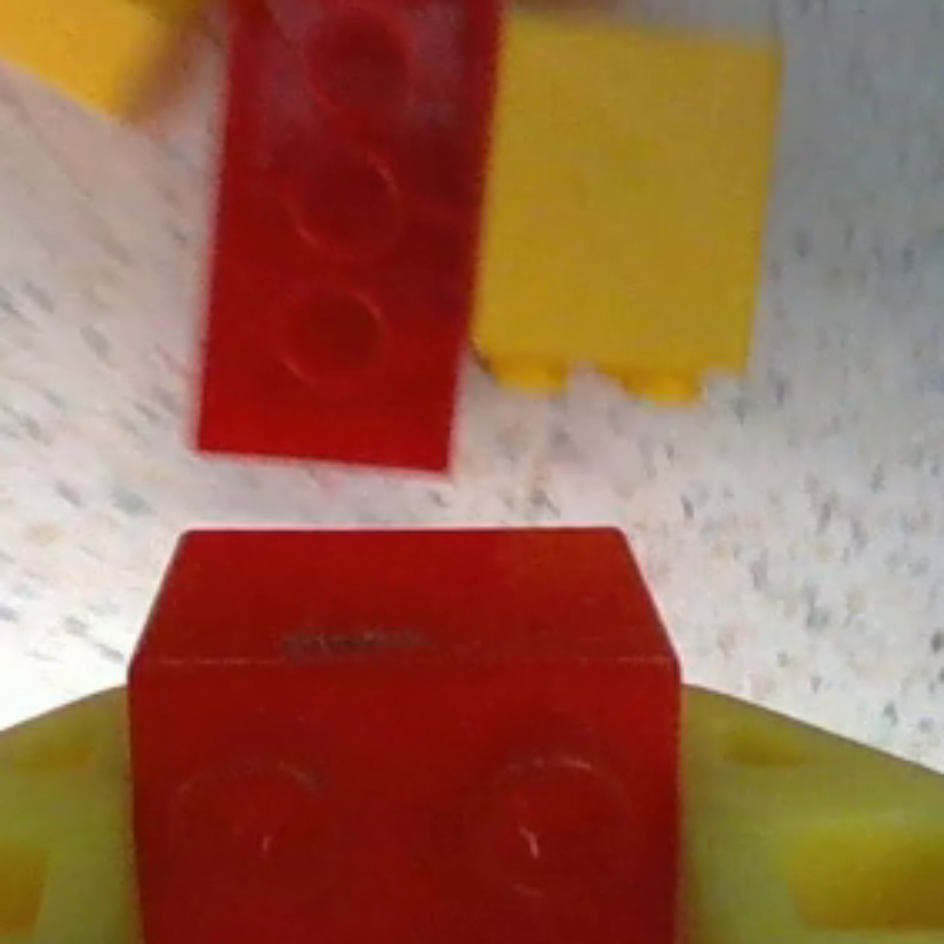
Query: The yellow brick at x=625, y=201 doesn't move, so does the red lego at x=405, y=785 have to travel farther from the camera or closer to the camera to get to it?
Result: Farther.
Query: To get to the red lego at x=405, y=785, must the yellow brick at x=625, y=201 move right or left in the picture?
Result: Left.
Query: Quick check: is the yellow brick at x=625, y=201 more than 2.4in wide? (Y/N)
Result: N.
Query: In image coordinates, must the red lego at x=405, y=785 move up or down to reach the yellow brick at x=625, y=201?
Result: Up.
